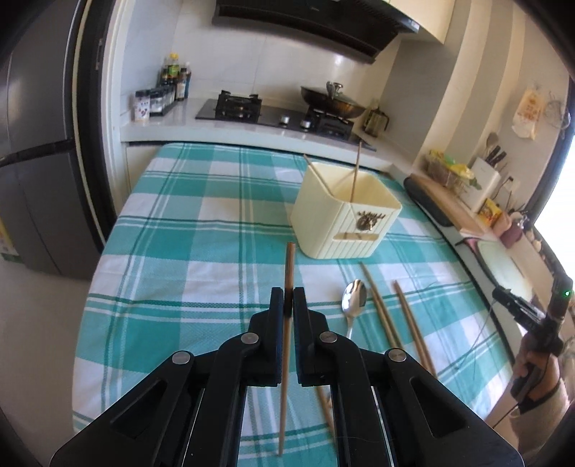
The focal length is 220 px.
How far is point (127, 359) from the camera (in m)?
0.183
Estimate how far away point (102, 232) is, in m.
0.668
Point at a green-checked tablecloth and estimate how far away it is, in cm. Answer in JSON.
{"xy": [186, 251], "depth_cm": 32.6}
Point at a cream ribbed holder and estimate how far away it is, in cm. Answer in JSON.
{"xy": [345, 222], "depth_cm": 33.3}
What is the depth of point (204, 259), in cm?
32.5
